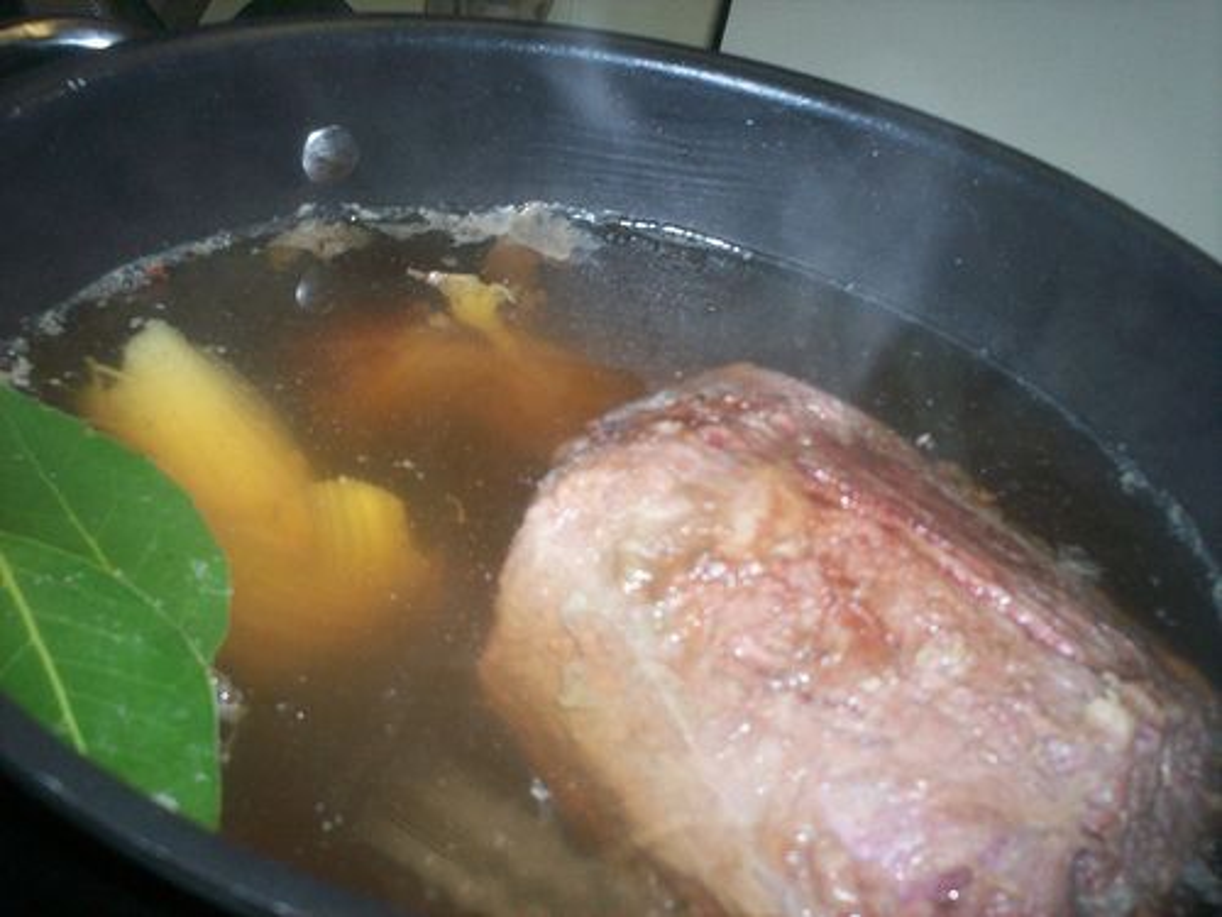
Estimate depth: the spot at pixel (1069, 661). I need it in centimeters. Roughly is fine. 38
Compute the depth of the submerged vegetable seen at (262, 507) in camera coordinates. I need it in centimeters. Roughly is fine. 43
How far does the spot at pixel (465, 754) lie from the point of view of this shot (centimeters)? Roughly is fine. 40
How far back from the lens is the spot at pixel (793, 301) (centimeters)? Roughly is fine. 53
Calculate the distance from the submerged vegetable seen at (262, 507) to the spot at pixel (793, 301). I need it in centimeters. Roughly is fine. 17
